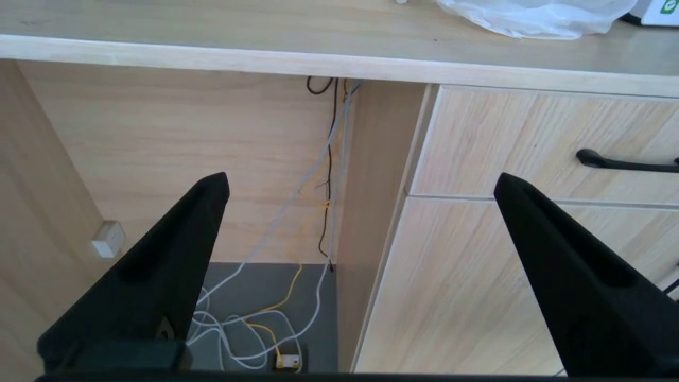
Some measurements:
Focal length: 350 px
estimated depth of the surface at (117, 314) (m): 0.071
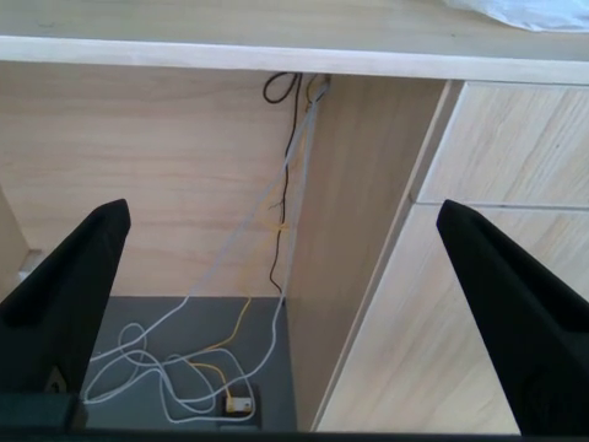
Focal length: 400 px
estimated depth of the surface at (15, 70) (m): 0.735
